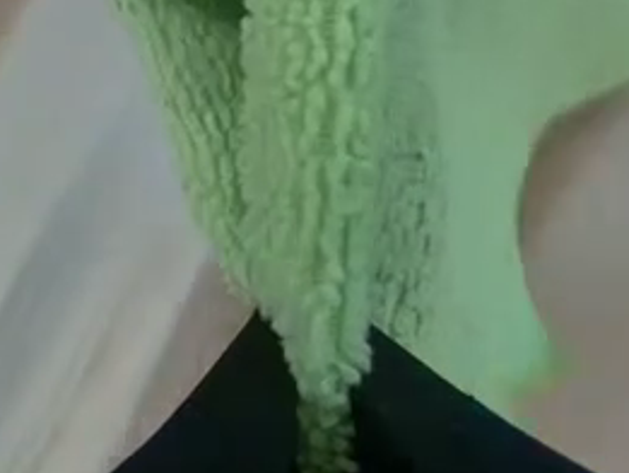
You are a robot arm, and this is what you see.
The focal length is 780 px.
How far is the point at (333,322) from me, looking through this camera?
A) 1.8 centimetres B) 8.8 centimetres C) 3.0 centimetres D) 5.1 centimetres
B
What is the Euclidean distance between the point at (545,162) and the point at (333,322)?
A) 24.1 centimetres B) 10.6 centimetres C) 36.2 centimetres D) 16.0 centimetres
D
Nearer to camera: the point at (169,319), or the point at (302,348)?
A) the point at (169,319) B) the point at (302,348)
B
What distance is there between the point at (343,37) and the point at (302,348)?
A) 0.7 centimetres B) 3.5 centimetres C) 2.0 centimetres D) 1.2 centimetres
B
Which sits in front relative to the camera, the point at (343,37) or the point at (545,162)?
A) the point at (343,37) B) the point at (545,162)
A
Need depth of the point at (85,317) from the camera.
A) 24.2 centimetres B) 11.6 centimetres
A
